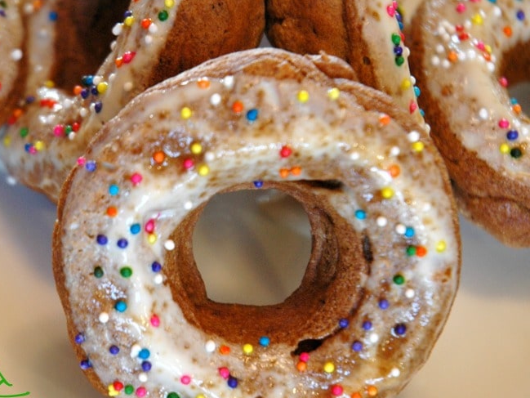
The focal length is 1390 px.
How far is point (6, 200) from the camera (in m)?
0.33
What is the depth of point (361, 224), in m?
0.28
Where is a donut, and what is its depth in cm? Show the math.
Position in the image: (337, 288)
Edge pixels: (77, 357), (431, 147)
Size in pixels = √((431 - 77)² + (357 - 147)²) = 412 px
Physical size ≈ 8.2 cm
Depth = focal length · physical size / size in pixels = 1390 · 8.2 / 412 = 27.7 cm
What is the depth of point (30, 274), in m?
0.32
